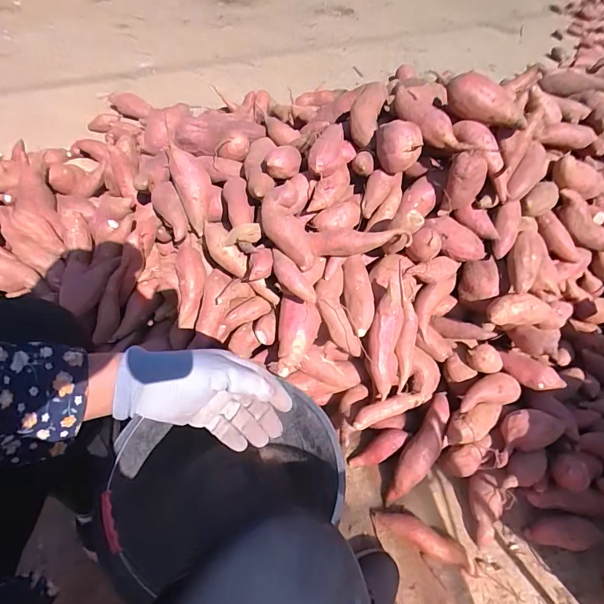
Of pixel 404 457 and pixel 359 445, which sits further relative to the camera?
pixel 359 445

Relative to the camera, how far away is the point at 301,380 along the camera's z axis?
0.71 meters

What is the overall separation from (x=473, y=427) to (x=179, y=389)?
50.9cm

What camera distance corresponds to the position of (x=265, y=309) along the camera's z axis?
0.73m

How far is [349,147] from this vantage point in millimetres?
734

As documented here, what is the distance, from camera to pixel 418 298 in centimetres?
71.9

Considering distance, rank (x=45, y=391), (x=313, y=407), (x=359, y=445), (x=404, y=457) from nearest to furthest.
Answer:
(x=45, y=391) < (x=313, y=407) < (x=404, y=457) < (x=359, y=445)

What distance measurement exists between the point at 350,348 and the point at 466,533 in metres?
0.36

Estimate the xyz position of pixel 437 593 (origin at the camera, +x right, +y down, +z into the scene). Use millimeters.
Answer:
(209, 450, 604)

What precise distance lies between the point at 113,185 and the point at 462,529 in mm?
1016

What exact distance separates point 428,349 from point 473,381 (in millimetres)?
95

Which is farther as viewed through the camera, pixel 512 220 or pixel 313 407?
pixel 512 220

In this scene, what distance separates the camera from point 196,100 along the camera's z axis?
1538 mm

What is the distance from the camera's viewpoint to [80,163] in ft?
3.39

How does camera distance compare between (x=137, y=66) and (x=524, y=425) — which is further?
(x=137, y=66)

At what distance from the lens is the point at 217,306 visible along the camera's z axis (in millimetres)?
704

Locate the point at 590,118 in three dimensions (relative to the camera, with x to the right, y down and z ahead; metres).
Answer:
(0.611, -0.388, 0.830)

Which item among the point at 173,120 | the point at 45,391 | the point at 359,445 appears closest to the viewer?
the point at 45,391

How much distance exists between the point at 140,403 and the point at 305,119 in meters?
0.87

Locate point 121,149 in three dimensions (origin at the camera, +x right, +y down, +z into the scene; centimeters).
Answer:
(-42.2, -35.7, 91.7)

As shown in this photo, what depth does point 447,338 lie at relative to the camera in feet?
2.43

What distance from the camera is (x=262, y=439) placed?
38.1 centimetres
